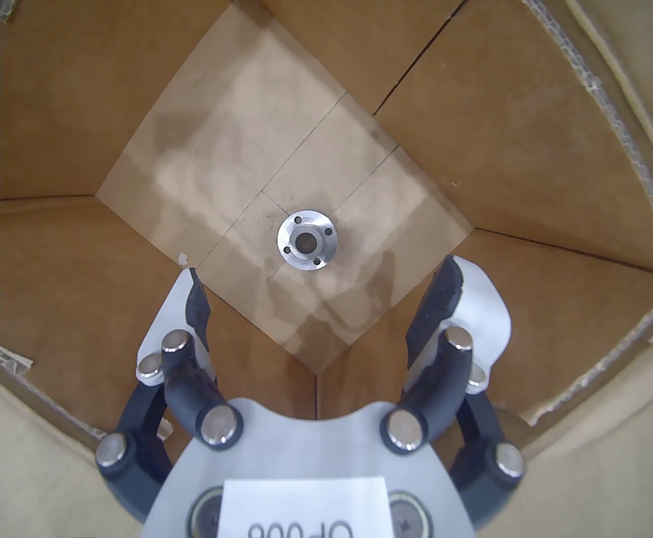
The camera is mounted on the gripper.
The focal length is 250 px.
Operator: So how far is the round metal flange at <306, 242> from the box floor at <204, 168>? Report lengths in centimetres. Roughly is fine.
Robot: I get 11 centimeters.
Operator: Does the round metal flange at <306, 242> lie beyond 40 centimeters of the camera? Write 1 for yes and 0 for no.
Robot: 0
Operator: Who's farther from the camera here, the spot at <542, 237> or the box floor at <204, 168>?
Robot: The box floor at <204, 168>, it's more distant.
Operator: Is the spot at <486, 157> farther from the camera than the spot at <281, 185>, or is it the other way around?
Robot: The spot at <281, 185>, I'd say.
